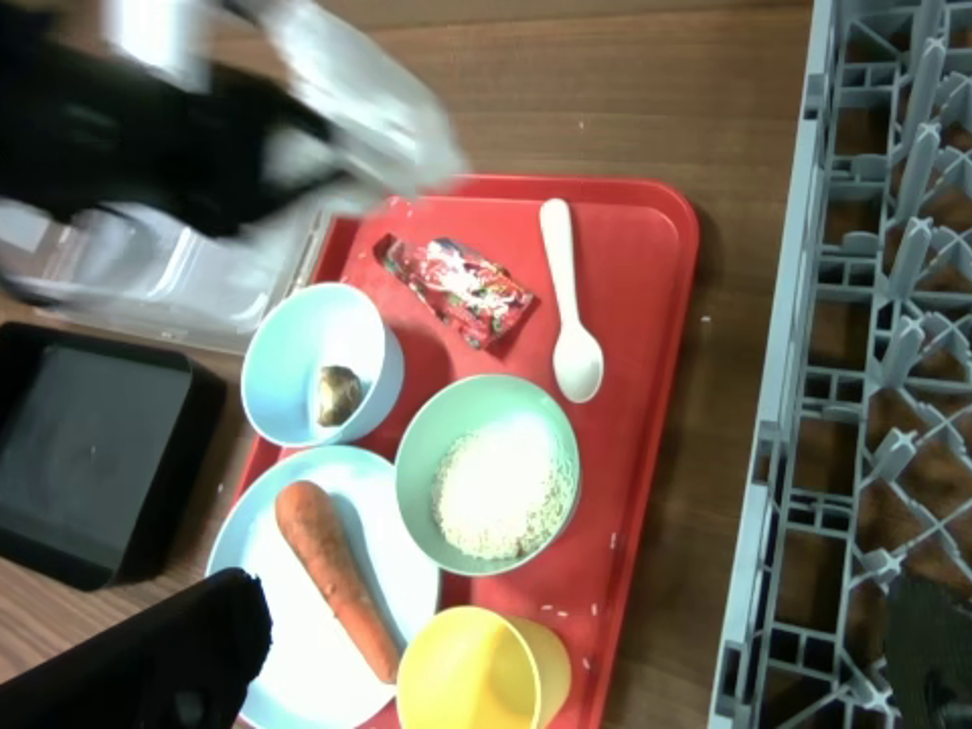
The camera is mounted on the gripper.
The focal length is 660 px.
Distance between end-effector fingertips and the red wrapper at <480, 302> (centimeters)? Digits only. 39.2
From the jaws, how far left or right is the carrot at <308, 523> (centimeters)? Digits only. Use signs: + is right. -17.2
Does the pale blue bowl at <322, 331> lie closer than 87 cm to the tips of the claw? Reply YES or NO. YES
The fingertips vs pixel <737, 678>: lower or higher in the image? higher
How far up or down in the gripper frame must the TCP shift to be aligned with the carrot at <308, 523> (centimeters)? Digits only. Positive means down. 20.0
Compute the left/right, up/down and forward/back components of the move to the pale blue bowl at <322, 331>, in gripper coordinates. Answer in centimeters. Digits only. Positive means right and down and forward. [-18.3, 10.7, 37.3]
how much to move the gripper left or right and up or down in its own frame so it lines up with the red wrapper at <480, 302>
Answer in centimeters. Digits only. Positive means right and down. [-6.7, 8.6]
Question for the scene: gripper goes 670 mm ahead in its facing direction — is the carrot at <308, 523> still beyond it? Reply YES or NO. NO
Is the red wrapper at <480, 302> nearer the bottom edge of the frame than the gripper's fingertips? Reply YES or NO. NO
